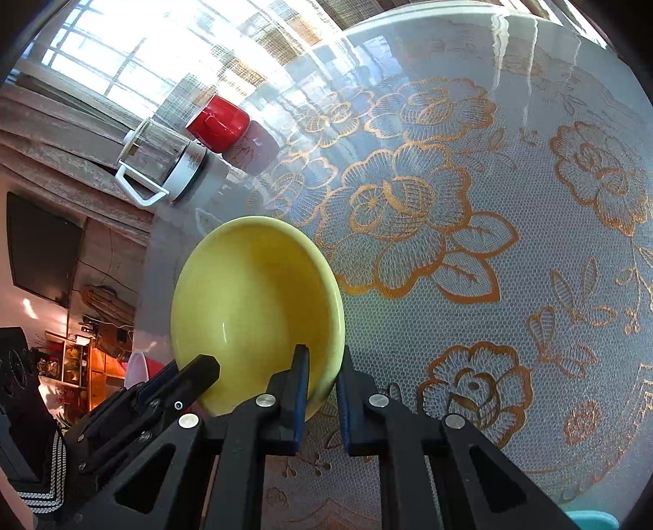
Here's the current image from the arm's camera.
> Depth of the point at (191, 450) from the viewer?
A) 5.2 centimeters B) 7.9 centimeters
A)
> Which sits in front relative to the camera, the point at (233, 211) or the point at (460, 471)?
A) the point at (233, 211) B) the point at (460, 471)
B)
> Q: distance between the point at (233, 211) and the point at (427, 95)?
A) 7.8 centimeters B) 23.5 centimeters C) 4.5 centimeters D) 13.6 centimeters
B)
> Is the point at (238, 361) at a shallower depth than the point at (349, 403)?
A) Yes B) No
B)
